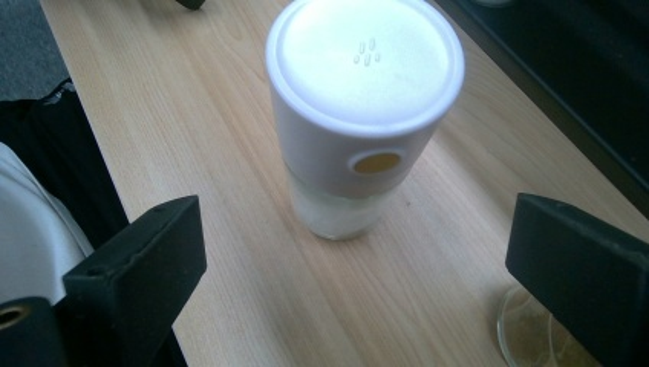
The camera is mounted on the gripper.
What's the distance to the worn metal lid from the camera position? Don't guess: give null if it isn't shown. null
